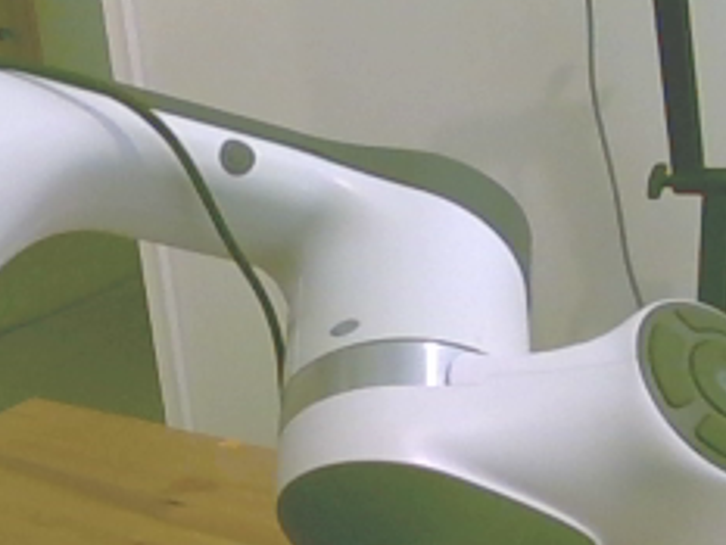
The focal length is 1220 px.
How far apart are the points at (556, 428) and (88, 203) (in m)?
0.182
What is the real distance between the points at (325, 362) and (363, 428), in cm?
3.4
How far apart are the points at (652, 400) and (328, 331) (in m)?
0.114
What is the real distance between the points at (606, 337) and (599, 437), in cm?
3.6
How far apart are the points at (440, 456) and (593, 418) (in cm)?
5.0
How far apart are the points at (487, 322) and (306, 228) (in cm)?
8.0
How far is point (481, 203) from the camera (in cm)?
47.6
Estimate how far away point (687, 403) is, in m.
0.389
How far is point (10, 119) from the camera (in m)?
0.398
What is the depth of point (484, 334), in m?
0.436
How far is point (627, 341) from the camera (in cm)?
40.4
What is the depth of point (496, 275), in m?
0.458
